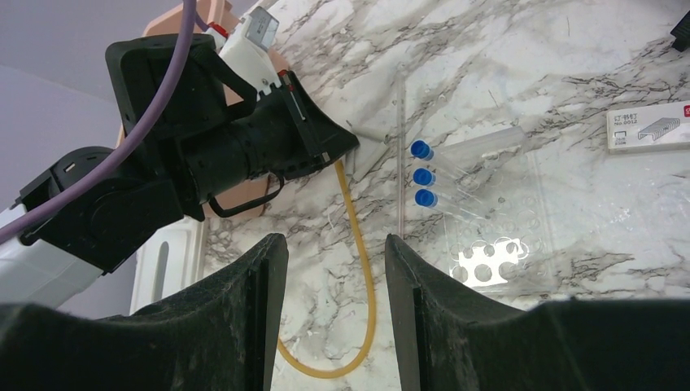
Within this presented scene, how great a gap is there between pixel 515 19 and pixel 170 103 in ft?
1.044

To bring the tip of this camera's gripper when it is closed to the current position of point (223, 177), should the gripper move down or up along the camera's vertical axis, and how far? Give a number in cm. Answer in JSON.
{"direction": "up", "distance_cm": 3.5}

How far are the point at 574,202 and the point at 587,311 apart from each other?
0.296 meters

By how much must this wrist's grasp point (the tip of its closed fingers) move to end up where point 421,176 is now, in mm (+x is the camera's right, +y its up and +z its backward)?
(63, 35, -124)

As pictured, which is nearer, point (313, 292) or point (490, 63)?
point (490, 63)

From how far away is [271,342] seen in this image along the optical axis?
0.385 ft

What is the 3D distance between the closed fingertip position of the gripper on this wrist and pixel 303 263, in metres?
0.310

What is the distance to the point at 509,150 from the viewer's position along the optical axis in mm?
319

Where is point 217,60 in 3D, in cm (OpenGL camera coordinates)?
(-8.8, 9.3, -23.8)

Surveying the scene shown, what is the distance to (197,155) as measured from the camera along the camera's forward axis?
264 millimetres

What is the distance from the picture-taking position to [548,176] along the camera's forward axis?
297 millimetres

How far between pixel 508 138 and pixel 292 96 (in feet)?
0.662

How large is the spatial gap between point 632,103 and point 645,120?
0.027 metres

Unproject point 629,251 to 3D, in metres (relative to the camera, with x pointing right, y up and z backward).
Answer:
(0.207, -0.039, -0.256)

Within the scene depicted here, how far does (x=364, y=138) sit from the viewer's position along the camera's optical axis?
0.425 metres

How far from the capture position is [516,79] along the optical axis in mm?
327

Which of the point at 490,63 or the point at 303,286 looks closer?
the point at 490,63

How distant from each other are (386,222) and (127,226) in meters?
0.242

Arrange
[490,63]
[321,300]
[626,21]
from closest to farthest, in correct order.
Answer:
[626,21], [490,63], [321,300]

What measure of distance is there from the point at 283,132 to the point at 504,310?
28.1cm

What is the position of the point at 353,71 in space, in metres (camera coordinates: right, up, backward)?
(0.008, 0.163, -0.454)

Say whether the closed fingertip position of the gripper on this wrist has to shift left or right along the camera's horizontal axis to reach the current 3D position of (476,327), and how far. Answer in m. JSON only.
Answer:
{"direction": "right", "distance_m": 0.021}

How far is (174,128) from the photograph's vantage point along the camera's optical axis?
0.796 feet

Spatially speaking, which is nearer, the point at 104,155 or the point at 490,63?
the point at 104,155

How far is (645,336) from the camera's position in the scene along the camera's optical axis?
32 millimetres

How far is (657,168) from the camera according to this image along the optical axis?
254mm

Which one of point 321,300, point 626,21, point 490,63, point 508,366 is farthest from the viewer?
point 321,300
